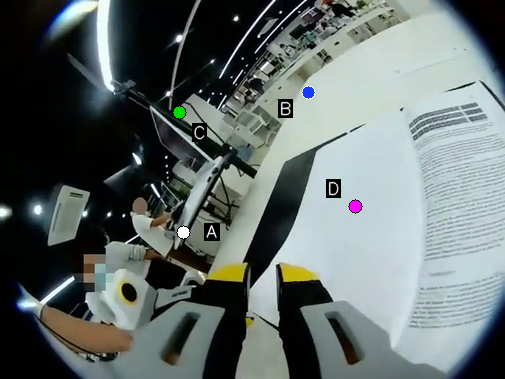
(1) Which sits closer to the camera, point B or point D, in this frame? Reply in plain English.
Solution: Point D, I think.
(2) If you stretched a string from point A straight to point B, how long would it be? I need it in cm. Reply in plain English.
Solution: Best guess: 73.5 cm.
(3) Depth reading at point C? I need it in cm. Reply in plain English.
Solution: I'd say 377.4 cm.
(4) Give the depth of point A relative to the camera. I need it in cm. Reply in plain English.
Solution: That's 37.9 cm.
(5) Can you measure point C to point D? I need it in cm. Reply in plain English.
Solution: Around 479.2 cm, point to point.
